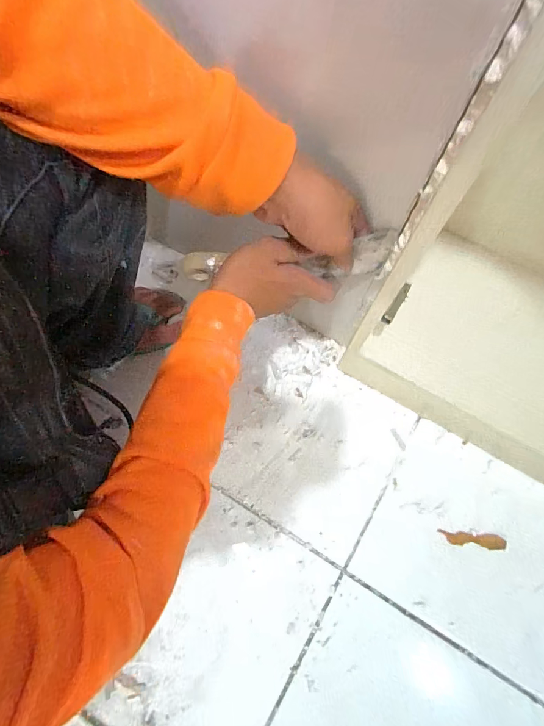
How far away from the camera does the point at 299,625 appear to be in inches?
18.72

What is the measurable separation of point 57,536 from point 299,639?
1.246 ft

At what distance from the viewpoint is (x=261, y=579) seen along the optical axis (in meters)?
0.492

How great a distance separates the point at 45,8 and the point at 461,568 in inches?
26.04

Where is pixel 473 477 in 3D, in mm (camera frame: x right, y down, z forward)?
(293, 166, 538)

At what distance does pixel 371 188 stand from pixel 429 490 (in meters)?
0.424

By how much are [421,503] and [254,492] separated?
240 millimetres

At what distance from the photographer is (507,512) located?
1.696 ft

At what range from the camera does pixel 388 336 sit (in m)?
0.502

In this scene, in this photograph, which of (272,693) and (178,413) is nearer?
(178,413)

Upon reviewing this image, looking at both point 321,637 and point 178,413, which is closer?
point 178,413

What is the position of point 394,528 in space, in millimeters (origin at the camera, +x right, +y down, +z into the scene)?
(172, 232, 518)

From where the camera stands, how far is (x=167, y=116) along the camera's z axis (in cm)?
22.3

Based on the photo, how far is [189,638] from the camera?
476 mm

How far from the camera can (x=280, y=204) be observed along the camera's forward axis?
0.279m

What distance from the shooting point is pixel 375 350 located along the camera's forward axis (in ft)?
1.629

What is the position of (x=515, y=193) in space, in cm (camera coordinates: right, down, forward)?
(30.4, -21.2, 46.2)

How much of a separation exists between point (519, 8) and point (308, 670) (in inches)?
24.74

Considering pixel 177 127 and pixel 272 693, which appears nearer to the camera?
pixel 177 127

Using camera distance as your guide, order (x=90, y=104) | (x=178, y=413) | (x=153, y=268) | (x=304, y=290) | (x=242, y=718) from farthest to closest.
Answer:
(x=153, y=268), (x=242, y=718), (x=304, y=290), (x=178, y=413), (x=90, y=104)

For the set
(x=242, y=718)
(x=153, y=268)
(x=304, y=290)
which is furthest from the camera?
(x=153, y=268)

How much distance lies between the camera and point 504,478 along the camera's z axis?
0.533m
